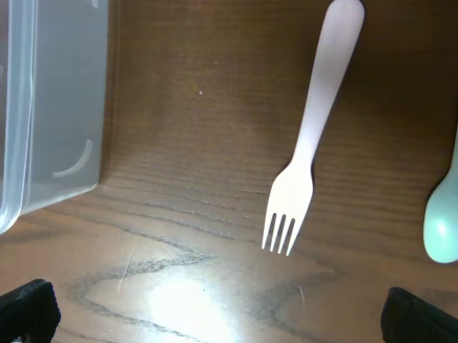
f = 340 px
- Suppose the pale pink plastic fork located at (291, 194) leans over sideways onto the pale green spoon located at (456, 210). Which side of the pale pink plastic fork located at (291, 194) should be propped, right or left, camera's view?
= right
- Which way should the wrist shift in the image, left or right, to go from hovering above the pale green spoon located at (456, 210) to hovering above the pale pink plastic fork located at (291, 194)?
= left
